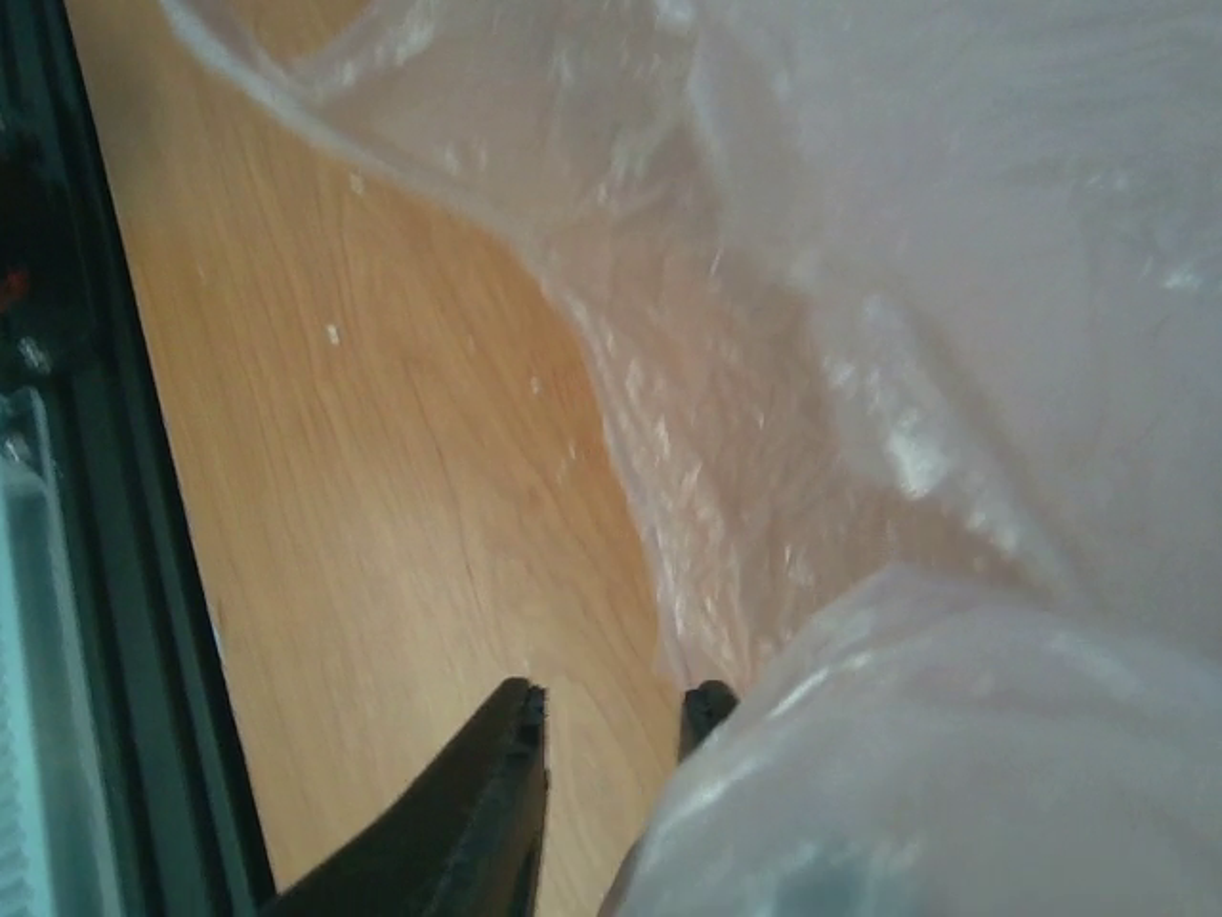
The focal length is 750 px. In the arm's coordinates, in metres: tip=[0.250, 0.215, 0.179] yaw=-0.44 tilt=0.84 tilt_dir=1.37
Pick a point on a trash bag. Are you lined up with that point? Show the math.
Trash bag: at (881, 256)
Spot straight below the gripper: (754, 705)
Offset right in the image ≈ 0.057 m
Offset up in the image ≈ 0.157 m
Image right, in the arm's axes = (cos(yaw), sin(yaw)) = (cos(-0.44), sin(-0.44)) = (0.905, -0.426)
Image up, in the arm's axes = (-sin(yaw), cos(yaw)) = (0.426, 0.905)
Move = offset right * image right + offset up * image up = 0.057 * (0.905, -0.426) + 0.157 * (0.426, 0.905) = (0.118, 0.118) m
New position = tip + move = (0.250, 0.215) + (0.118, 0.118) = (0.368, 0.333) m
Distance to move = sqrt(0.118^2 + 0.118^2) = 0.167 m
Lined up (within 0.02 m)? 0.167 >= 0.02, so no
